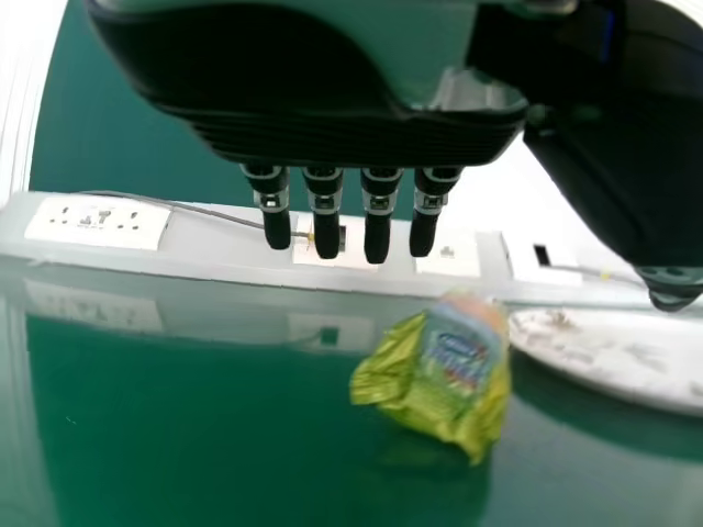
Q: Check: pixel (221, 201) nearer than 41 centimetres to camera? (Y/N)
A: N
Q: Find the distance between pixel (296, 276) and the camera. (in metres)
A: It's roughly 0.487 metres from the lens.
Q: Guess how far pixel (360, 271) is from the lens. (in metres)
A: Looks like 0.488 metres.
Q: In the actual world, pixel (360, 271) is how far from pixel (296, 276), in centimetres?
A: Roughly 7.4 centimetres in a straight line.
